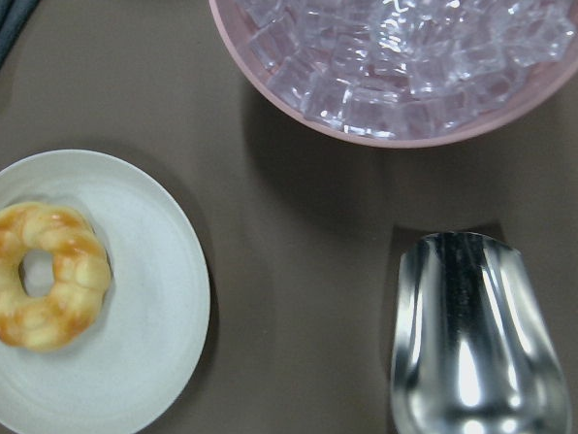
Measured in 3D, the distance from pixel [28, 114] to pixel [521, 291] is three hundred seventy-two millimetres.
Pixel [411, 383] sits two hundred sixty-five millimetres from the camera.
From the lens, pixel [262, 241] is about three hundred eighteen millimetres away.
